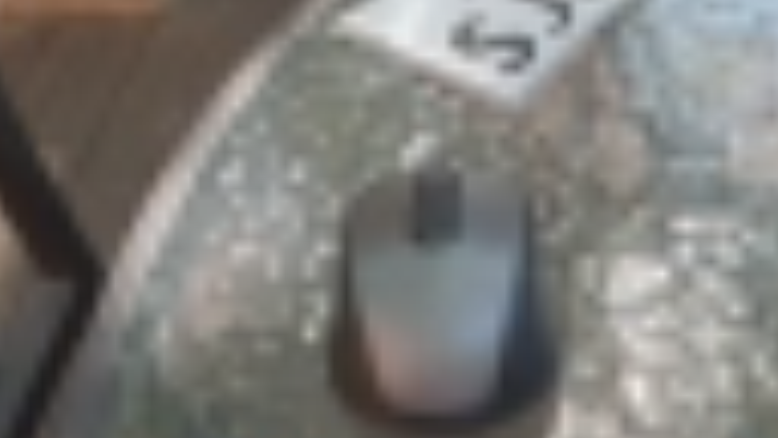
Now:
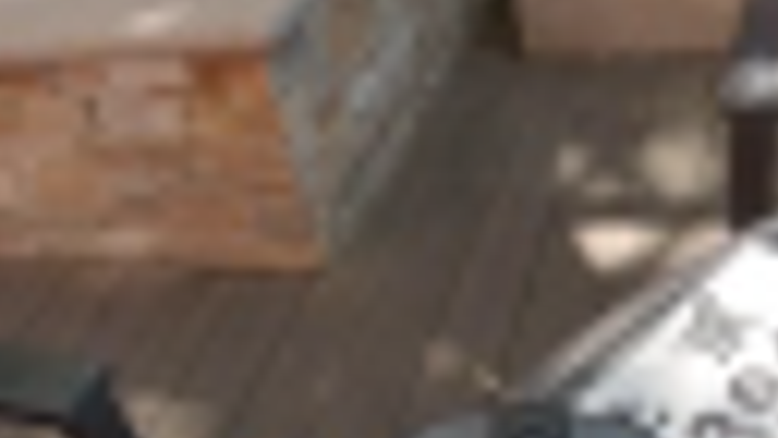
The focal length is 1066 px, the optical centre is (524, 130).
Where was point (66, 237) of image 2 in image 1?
out of view
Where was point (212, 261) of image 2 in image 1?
[55, 15]
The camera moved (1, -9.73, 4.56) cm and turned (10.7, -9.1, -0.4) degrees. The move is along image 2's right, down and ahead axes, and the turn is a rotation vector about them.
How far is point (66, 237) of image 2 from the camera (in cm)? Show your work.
In image 1: out of view, so can't triangulate
Estimated depth: about 182.5 cm
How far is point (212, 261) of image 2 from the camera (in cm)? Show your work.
In image 1: (55, 15)
Lens distortion: too large to triangulate
Estimated depth: about 175.9 cm
